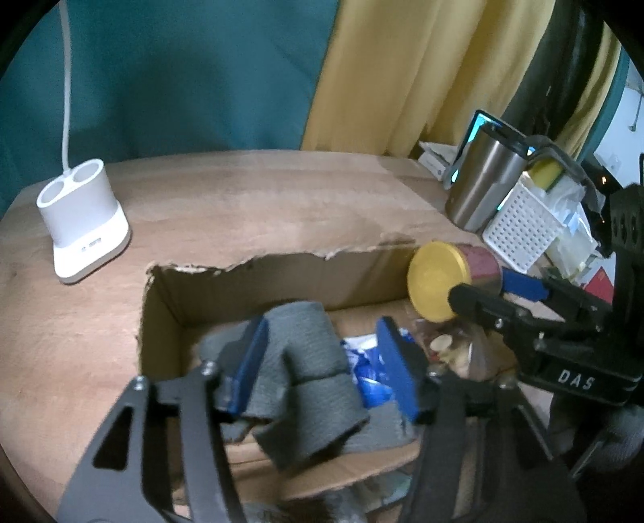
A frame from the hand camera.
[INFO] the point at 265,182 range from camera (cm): 30.8
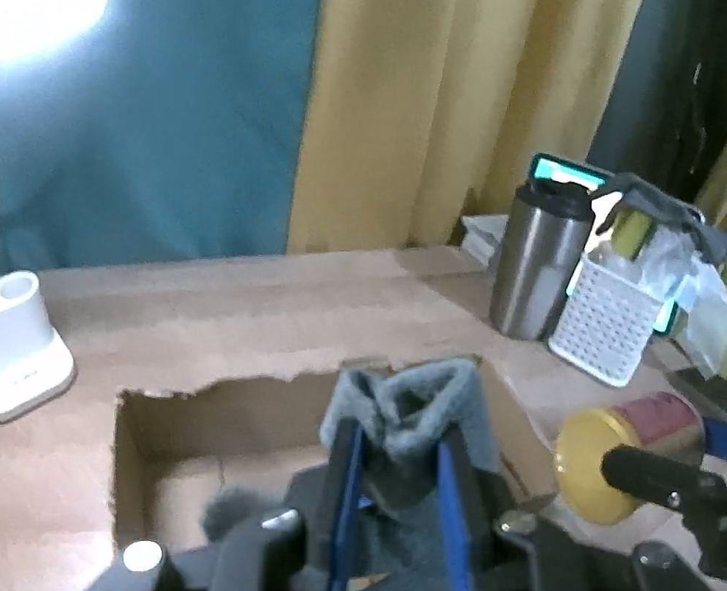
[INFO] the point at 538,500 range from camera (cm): 24.6
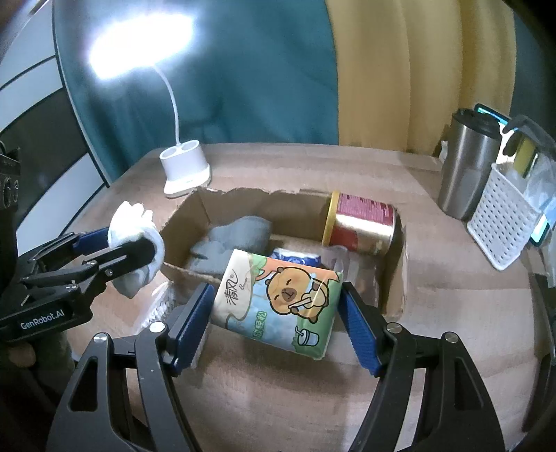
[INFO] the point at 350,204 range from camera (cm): 18.0
